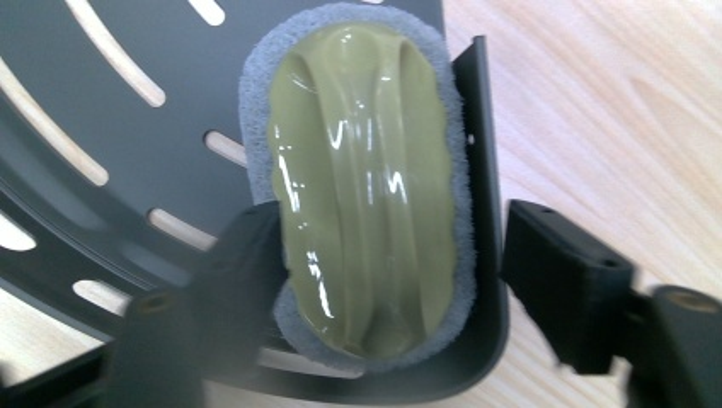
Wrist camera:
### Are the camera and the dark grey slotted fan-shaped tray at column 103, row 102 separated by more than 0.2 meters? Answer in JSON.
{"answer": false}

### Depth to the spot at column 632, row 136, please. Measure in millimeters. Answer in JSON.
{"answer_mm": 165}

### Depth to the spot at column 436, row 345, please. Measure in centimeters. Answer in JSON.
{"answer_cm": 14.3}

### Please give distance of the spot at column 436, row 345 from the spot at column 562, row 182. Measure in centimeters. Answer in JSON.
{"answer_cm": 9.2}

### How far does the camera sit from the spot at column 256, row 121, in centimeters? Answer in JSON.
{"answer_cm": 11.3}

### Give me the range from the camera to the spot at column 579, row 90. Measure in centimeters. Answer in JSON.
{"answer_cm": 16.1}

